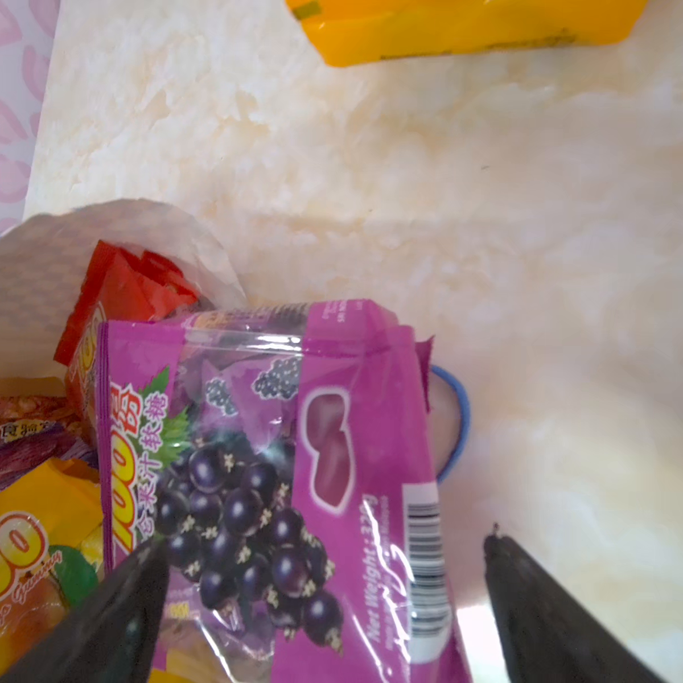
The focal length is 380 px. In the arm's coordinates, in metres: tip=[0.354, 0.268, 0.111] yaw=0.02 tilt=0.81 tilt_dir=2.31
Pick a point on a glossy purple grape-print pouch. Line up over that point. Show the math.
Glossy purple grape-print pouch: at (267, 463)
Where the gripper would land: (361, 533)
Gap right in the image ≈ -0.034 m
Gap up in the image ≈ 0.016 m
Image right, in the arm's axes = (cos(yaw), sin(yaw)) = (cos(0.02), sin(0.02)) = (1.000, 0.020)
Image up, in the arm's axes = (-sin(yaw), cos(yaw)) = (-0.020, 1.000)
Move = gap right · image right + gap up · image up = -0.034 · (1.000, 0.020) + 0.016 · (-0.020, 1.000) = (-0.034, 0.015) m
Goal = tip + move = (0.354, 0.268) + (-0.034, 0.015) = (0.320, 0.283) m
Length of the move = √((-0.034)² + 0.015²) = 0.037 m
Lined up before the move (within 0.02 m)? 0.037 ≥ 0.02, so no
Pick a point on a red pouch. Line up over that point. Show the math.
Red pouch: at (134, 288)
Where the gripper would land: (361, 533)
Gap right in the image ≈ -0.165 m
Gap up in the image ≈ 0.096 m
Image right, in the arm's axes = (cos(yaw), sin(yaw)) = (cos(0.02), sin(0.02)) = (1.000, 0.020)
Image up, in the arm's axes = (-sin(yaw), cos(yaw)) = (-0.020, 1.000)
Move = gap right · image right + gap up · image up = -0.165 · (1.000, 0.020) + 0.096 · (-0.020, 1.000) = (-0.167, 0.093) m
Goal = tip + move = (0.354, 0.268) + (-0.167, 0.093) = (0.187, 0.361) m
Length of the move = √((-0.167)² + 0.093²) = 0.191 m
Lined up before the move (within 0.02 m)? 0.191 ≥ 0.02, so no
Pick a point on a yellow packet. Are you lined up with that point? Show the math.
Yellow packet: at (358, 32)
Where the gripper would land: (361, 533)
Gap right in the image ≈ -0.015 m
Gap up in the image ≈ 0.183 m
Image right, in the arm's axes = (cos(yaw), sin(yaw)) = (cos(0.02), sin(0.02)) = (1.000, 0.020)
Image up, in the arm's axes = (-sin(yaw), cos(yaw)) = (-0.020, 1.000)
Move = gap right · image right + gap up · image up = -0.015 · (1.000, 0.020) + 0.183 · (-0.020, 1.000) = (-0.019, 0.183) m
Goal = tip + move = (0.354, 0.268) + (-0.019, 0.183) = (0.335, 0.451) m
Length of the move = √((-0.019)² + 0.183²) = 0.184 m
Lined up (within 0.02 m)? 0.184 ≥ 0.02, so no
